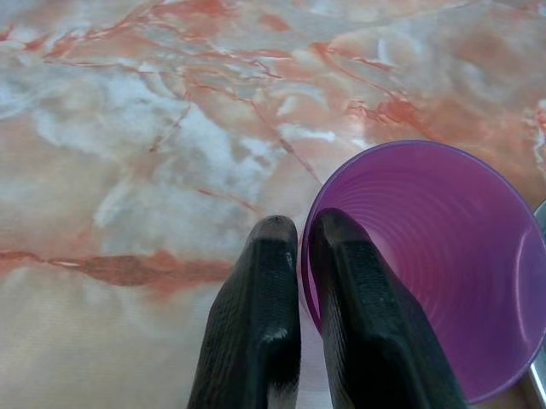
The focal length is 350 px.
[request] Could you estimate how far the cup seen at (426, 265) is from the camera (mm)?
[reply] 147
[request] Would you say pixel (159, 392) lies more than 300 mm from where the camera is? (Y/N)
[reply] N
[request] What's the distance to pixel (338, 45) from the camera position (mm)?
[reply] 286
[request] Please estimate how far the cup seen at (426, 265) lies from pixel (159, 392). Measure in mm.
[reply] 128
